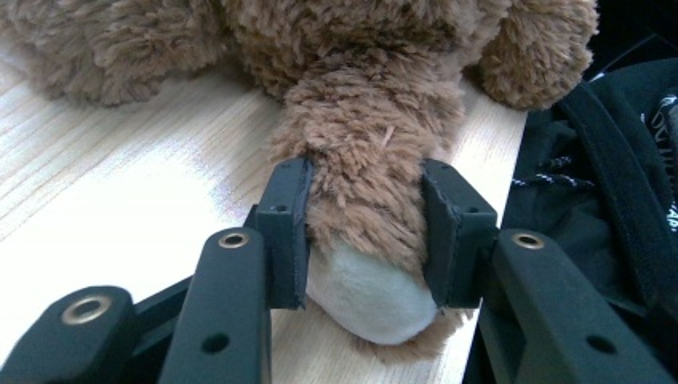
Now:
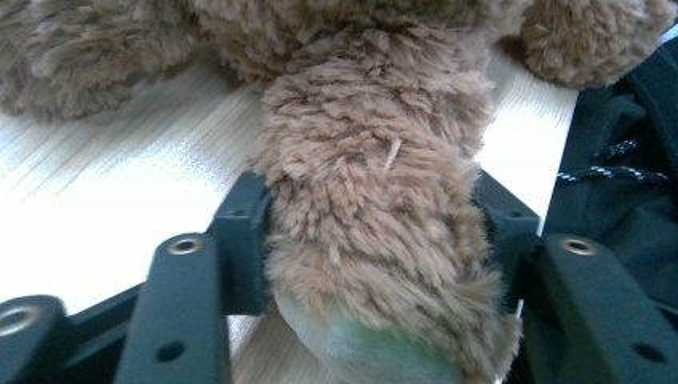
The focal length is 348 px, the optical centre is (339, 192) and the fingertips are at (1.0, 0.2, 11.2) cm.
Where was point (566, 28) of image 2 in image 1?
[514, 61]
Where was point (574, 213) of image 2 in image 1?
[525, 212]
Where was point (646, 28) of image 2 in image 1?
[570, 67]
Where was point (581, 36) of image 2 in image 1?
[525, 68]
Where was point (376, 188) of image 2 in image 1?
[374, 155]
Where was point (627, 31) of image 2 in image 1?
[557, 68]
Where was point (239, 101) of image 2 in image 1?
[250, 102]
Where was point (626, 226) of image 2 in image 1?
[564, 223]
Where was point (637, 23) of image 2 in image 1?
[564, 63]
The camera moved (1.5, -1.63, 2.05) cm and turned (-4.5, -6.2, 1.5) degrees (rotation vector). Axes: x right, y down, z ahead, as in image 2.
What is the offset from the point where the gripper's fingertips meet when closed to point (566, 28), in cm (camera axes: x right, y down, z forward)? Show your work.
Same point in image 1: (514, 61)
Lens distortion: small
Without the rotation = (514, 61) rotated by (4.5, 6.2, -1.5) degrees = (567, 13)
Parallax in y = 13 − 28 = -15 px
Pixels from centre = 13 − 192 = -179 px
Depth = (focal length × move down − pixels from centre × move ahead) / parallax = (348 × (-1.63) − (-179) × 2.05) / (-15) = (-567.24 − (-366.95)) / (-15) = -200.29 / (-15) = 13.4 cm
Right of the camera ≈ 8.9 cm
Down from the camera ≈ -6.4 cm
From the fingertips = (right, down, depth) − fingertips = (8.9, -6.4, 13.4) − (1.0, 0.2, 11.2) = (7.9, -6.6, 2.2) cm
Would closing now pinch that exact spot? no
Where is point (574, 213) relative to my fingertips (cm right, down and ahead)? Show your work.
Same point in image 1: (525, 212)
Lens distortion: small
Without the rotation = (525, 212) rotated by (4.5, 6.2, -1.5) degrees = (577, 179)
Parallax in y = 179 − 213 = -34 px
Pixels from centre = 179 − 192 = -13 px
Depth = (focal length × move down − pixels from centre × move ahead) / parallax = (348 × (-1.63) − (-13) × 2.05) / (-34) = (-567.24 − (-26.65)) / (-34) = -540.59 / (-34) = 15.9 cm
Right of the camera ≈ 10.9 cm
Down from the camera ≈ 1.0 cm
From the fingertips = (right, down, depth) − fingertips = (10.9, 1.0, 15.9) − (1.0, 0.2, 11.2) = (9.9, 0.8, 4.7) cm
Would closing now pinch that exact spot? no
